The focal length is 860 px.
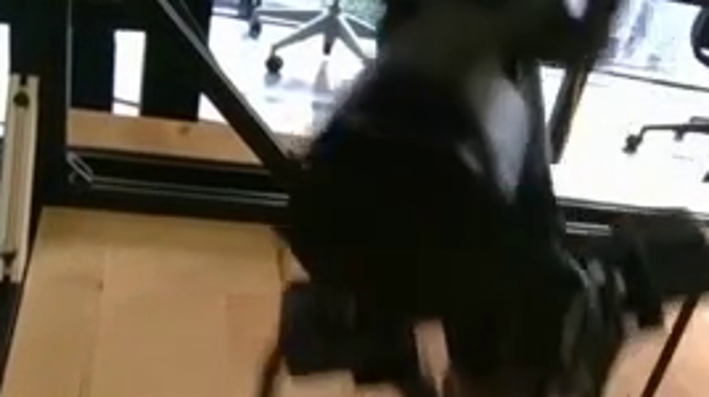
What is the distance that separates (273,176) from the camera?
2.380 ft

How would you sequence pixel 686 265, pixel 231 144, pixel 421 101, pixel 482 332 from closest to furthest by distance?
pixel 421 101
pixel 482 332
pixel 686 265
pixel 231 144

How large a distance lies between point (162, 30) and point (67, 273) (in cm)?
19.3

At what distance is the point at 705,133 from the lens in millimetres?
3541

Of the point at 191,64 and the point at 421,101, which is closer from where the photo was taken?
the point at 421,101

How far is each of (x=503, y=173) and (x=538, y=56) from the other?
5.0 centimetres

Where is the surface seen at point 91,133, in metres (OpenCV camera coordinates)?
(-0.241, -0.058, 0.810)

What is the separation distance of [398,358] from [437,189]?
0.129 meters

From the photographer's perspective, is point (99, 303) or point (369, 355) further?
point (99, 303)

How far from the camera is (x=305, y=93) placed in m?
3.296

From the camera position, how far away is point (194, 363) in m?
0.571

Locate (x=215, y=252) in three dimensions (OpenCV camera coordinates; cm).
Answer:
(-11.1, 4.5, 69.3)

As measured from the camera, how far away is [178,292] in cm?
63.7

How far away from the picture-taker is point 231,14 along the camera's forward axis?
3.800 meters

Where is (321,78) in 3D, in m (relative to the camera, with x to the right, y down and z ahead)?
(-0.125, -0.465, 3.455)

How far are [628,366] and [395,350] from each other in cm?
38.3

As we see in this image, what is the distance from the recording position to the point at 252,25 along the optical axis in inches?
146.46

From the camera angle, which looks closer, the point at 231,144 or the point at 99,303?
the point at 99,303

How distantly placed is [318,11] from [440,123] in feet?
11.745

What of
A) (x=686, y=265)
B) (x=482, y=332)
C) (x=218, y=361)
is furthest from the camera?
(x=218, y=361)

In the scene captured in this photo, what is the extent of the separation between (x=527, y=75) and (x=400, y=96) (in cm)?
6.1

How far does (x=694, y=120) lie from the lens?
357.1cm

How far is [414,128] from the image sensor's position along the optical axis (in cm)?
23.7
